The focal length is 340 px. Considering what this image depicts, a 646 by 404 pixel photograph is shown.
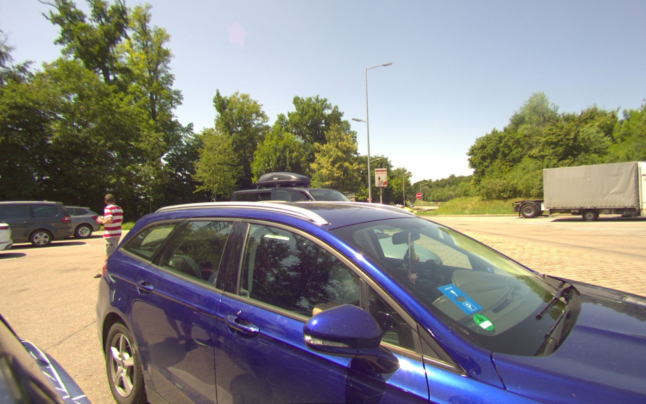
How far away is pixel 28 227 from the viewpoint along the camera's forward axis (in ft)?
40.7

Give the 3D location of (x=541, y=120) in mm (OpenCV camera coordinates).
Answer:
(28431, -9964, 42736)

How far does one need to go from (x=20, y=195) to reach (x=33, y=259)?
15380 mm

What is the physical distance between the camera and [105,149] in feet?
80.9

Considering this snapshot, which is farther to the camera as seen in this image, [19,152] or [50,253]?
[19,152]

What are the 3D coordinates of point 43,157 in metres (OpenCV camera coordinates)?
(-19.90, -3.07, 24.36)

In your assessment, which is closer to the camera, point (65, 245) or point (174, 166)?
point (65, 245)

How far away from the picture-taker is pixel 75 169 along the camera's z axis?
2496 cm

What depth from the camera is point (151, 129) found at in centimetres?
3160

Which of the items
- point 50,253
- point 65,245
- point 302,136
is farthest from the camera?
point 302,136

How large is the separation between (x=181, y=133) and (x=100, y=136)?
1554 cm

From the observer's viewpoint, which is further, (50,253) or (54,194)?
(54,194)

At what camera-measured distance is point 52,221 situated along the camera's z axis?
12925mm

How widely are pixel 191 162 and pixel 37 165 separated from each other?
1643 centimetres

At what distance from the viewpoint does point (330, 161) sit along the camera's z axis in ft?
78.5

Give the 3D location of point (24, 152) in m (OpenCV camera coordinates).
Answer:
(-21.90, -3.52, 25.02)

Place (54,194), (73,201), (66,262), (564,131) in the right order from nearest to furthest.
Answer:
(66,262) → (54,194) → (73,201) → (564,131)

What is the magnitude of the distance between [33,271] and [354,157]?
19721 mm

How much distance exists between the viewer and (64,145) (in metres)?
25.7

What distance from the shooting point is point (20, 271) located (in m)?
7.89

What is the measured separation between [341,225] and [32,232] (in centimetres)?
1497

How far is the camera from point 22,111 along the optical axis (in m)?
22.3

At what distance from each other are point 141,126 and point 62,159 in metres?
8.47
